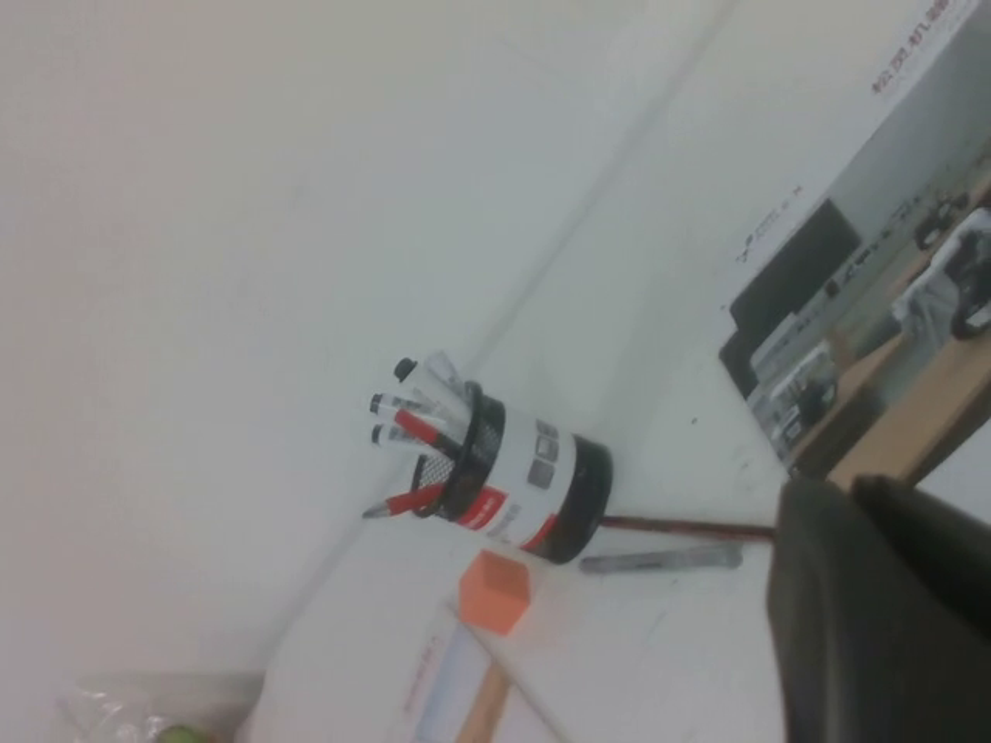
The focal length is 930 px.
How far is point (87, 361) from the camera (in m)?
0.96
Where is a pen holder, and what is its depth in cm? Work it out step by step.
Position in the image: (528, 483)
Endpoints: (458, 455), (599, 523)
Size in the image = sqrt((599 - 458)^2 + (523 - 455)^2) = 157 px
Physical size: about 10.1 cm
Depth = focal length * physical size / size in the image = 930 * 10.1 / 157 = 59.8 cm
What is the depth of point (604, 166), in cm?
84.7
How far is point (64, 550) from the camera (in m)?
1.12
